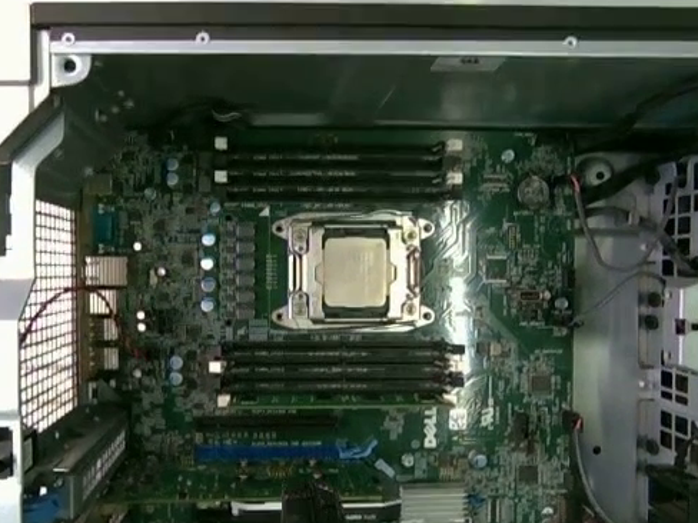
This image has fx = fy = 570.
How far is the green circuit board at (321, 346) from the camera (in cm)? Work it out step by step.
Actual span ~ 29.1 cm
Edge pixels: (116, 345), (571, 349)
Apparent span = sqrt((571 - 116)**2 + (349 - 345)**2) = 455 px
Depth = focal length * actual span / apparent span = 570 * 29.1 / 455 = 36.5 cm
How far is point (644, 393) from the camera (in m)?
0.379
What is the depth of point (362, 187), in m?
0.358
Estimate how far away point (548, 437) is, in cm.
36.5
